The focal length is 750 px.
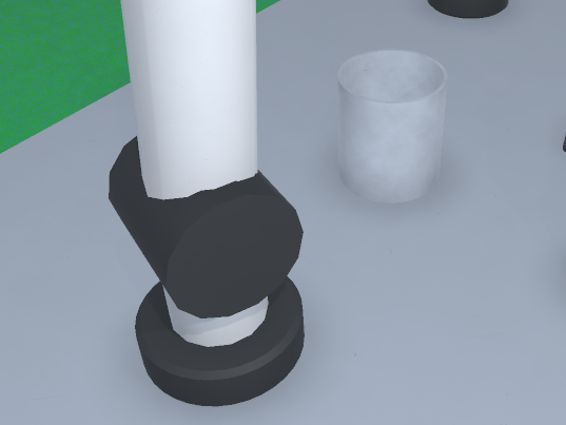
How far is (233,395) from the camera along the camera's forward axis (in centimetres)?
48.9

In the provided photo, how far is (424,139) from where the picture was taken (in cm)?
61.4

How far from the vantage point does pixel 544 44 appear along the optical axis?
85.7 cm

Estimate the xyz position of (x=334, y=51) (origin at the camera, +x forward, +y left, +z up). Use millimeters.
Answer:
(870, -60, 187)

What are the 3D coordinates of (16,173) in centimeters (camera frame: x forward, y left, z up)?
(71.6, 24.4, 3.6)

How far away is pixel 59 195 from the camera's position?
0.686 m

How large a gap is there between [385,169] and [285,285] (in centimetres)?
15.5

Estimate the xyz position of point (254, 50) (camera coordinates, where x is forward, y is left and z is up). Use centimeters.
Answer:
(39.5, 1.5, 8.5)

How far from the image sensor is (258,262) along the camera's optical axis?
0.443 metres

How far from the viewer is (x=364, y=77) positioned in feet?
2.179

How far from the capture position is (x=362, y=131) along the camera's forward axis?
2.012 ft

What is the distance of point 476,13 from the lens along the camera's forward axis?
91.0 cm

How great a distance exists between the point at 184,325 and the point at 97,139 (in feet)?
1.062

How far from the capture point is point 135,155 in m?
0.456
